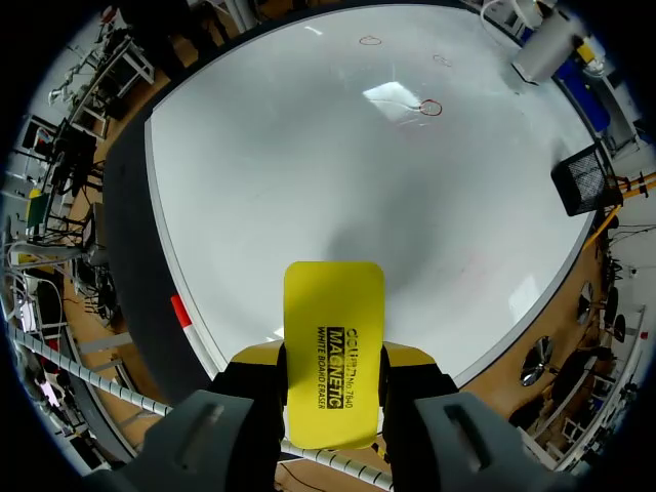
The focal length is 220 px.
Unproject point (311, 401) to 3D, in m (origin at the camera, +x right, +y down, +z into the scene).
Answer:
(-0.010, 0.070, 0.083)

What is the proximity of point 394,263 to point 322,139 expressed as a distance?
0.450ft

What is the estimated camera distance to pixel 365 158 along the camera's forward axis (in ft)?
0.621

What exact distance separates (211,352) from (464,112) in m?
0.399

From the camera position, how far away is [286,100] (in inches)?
7.93

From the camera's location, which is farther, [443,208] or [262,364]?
[443,208]

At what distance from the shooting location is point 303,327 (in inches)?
3.68

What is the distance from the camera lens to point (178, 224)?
19.9 cm

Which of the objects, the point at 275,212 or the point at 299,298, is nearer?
the point at 299,298

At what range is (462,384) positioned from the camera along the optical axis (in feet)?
0.546

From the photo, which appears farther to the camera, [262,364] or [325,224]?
[325,224]

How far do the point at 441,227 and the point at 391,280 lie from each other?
68 mm

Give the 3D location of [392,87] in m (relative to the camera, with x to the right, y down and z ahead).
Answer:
(0.069, -0.192, 0.194)

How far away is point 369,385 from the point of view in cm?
8.6

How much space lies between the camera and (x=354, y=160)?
0.623ft

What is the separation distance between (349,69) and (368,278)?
0.260 metres

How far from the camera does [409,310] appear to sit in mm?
177

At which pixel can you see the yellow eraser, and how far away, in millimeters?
[333,349], 91 millimeters
